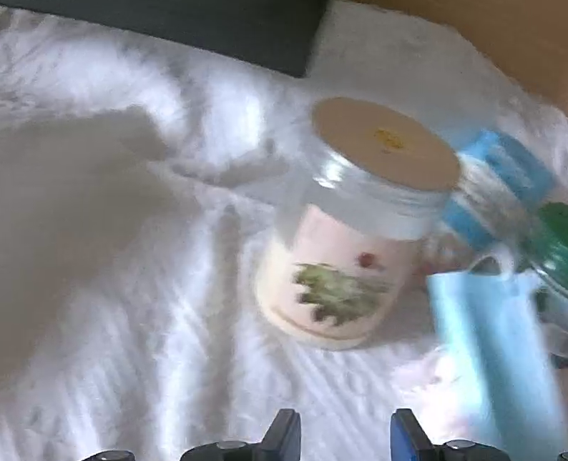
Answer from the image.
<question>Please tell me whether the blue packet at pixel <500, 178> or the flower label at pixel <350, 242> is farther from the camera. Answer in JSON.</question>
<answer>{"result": "blue packet"}</answer>
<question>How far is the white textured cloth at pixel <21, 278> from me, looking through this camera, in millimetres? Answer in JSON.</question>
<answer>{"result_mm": 234}</answer>
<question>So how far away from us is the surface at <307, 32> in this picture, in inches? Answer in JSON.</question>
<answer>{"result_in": 11.1}</answer>
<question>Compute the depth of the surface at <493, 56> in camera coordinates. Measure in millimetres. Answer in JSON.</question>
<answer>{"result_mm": 403}</answer>
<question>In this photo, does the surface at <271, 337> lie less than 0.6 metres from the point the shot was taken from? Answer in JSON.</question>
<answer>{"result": true}</answer>
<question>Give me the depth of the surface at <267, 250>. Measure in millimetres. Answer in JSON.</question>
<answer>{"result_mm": 254}</answer>
